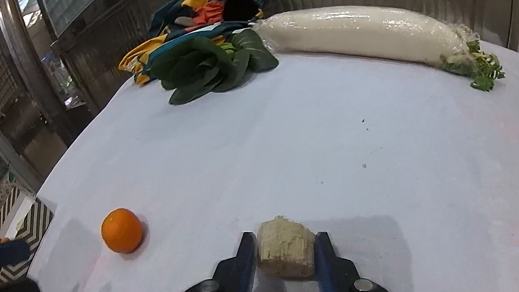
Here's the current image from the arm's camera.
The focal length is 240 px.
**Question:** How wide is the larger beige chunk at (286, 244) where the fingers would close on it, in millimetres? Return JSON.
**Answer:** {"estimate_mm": 26}

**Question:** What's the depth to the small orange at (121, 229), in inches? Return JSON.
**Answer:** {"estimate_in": 5.5}

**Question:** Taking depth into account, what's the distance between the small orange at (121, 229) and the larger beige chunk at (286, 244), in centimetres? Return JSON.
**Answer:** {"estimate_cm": 11.8}

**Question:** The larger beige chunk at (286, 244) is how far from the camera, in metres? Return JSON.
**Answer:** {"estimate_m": 0.108}

